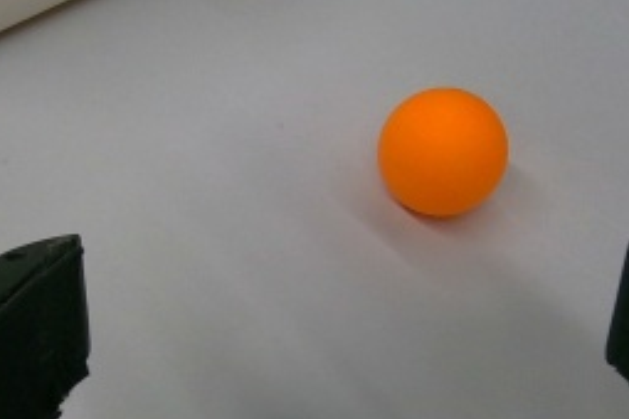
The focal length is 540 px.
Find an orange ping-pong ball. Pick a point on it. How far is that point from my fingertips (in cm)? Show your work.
Where the fingertips would meet: at (335, 243), depth ≈ 11.2 cm
Orange ping-pong ball: at (445, 136), depth ≈ 15.7 cm
Forward = object depth - fingertip depth = 15.7 - 11.2 = 4.5 cm
Right of the fingertips ≈ 3.6 cm
Down from the fingertips ≈ -2.8 cm
Total distance = sqrt(forward^2 + right^2 + down^2) = sqrt(4.5^2 + 3.6^2 + (-2.8)^2) = 6.4 cm
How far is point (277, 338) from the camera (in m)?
0.156
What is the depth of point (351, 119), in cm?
20.7
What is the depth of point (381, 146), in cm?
17.0
